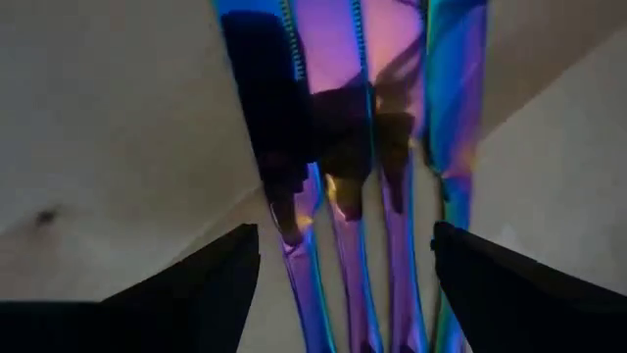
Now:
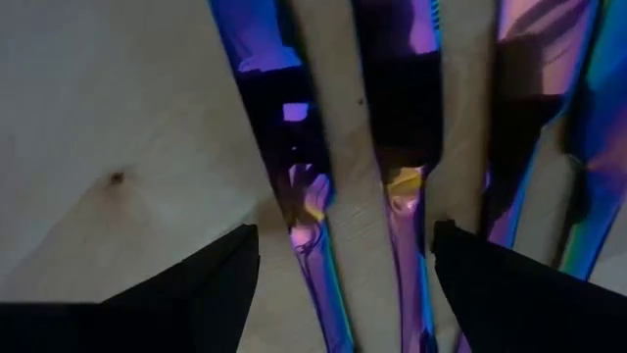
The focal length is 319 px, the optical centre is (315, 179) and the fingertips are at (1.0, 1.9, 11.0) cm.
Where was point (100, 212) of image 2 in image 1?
[26, 249]
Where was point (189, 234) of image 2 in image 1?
[123, 266]
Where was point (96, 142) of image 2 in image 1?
[26, 182]
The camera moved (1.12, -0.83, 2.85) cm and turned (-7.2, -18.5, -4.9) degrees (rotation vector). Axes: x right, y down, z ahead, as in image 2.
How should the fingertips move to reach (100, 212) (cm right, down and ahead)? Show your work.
Match in image 1: (26, 249)
Lens distortion: small
With the camera's turn undone = (26, 249) rotated by (7.2, 18.5, 4.9) degrees = (175, 182)
Parallax in x = 175 - 100 = 75 px
Pixels from centre = 175 - 315 = -140 px
Depth = (focal length * move right - pixels from centre * move ahead) / parallax = (319 * 1.12 - (-140) * 2.85) / 75 = (357.28 - (-399)) / 75 = 756.28 / 75 = 10.1 cm
Right of the camera = (x - centre x) * depth / focal length = (100 - 315) * 10.1 / 319 = -6.8 cm
Down from the camera = (y - centre y) * depth / focal length = (212 - 179) * 10.1 / 319 = 1.0 cm
Offset = (right, down, depth) - fingertips = (-6.8, 1.0, 10.1) - (1.0, 1.9, 11.0) = (-7.8, -0.9, -0.9) cm
Is that point where the fingertips would close? no
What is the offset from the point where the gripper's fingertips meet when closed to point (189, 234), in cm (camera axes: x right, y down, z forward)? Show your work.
Match in image 1: (123, 266)
Lens distortion: small
With the camera's turn undone = (123, 266) rotated by (7.2, 18.5, 4.9) degrees = (243, 206)
Parallax in x = 243 - 189 = 54 px
Pixels from centre = 243 - 315 = -72 px
Depth = (focal length * move right - pixels from centre * move ahead) / parallax = (319 * 1.12 - (-72) * 2.85) / 54 = (357.28 - (-205.2)) / 54 = 562.48 / 54 = 10.4 cm
Right of the camera = (x - centre x) * depth / focal length = (189 - 315) * 10.4 / 319 = -4.1 cm
Down from the camera = (y - centre y) * depth / focal length = (234 - 179) * 10.4 / 319 = 1.8 cm
Offset = (right, down, depth) - fingertips = (-4.1, 1.8, 10.4) - (1.0, 1.9, 11.0) = (-5.1, -0.1, -0.6) cm
Is that point where the fingertips would close? no
